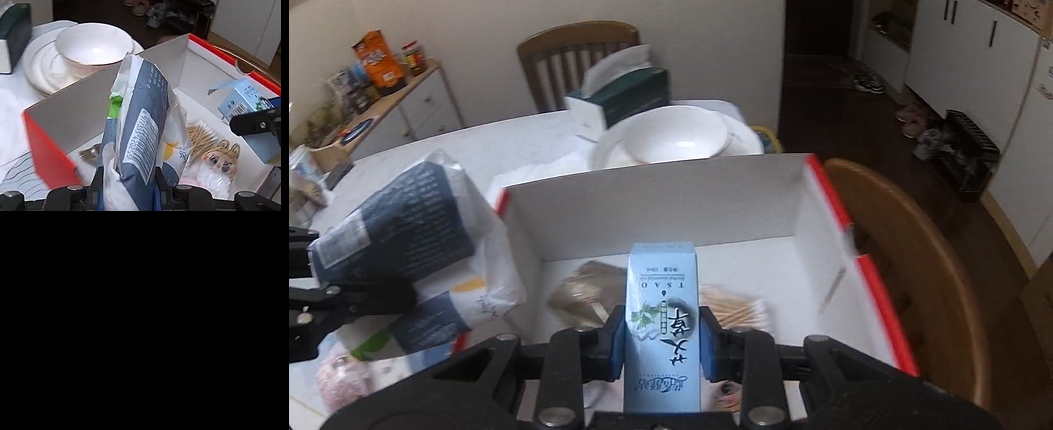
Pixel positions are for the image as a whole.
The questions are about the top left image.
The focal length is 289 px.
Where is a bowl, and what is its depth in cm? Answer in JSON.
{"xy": [93, 45], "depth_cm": 44.7}
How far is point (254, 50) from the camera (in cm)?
186.7
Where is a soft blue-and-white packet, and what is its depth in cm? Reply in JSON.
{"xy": [143, 125], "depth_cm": 12.9}
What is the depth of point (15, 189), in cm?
32.5
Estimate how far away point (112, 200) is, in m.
0.11
